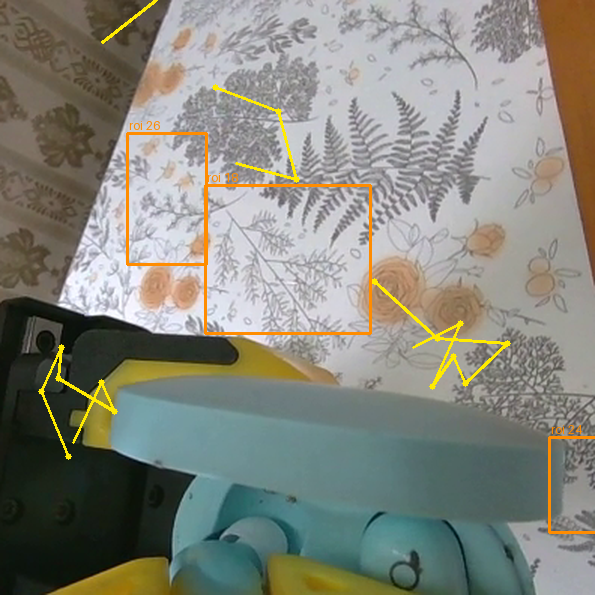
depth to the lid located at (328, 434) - 2.8 inches.
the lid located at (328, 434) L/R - Right.
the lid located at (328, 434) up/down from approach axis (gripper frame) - Up: 1.3 inches.
